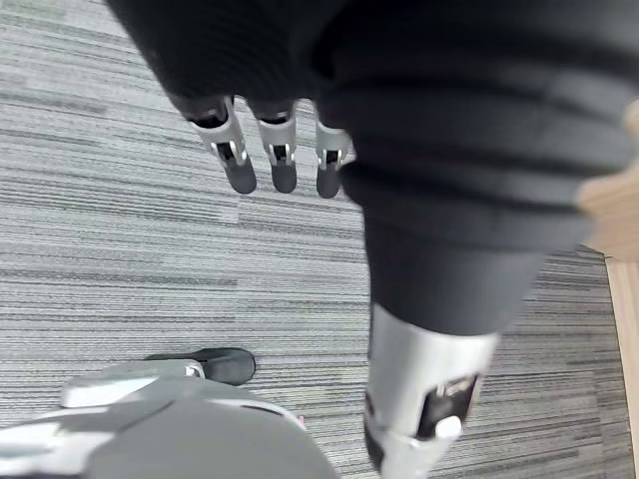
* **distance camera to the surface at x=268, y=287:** 24.3 in.
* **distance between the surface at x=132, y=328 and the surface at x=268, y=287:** 9.7 in.
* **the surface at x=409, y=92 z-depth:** 1.6 in.
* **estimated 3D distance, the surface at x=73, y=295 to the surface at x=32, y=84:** 15.9 in.
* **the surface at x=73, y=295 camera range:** 20.3 in.
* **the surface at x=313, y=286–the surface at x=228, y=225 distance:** 8.6 in.
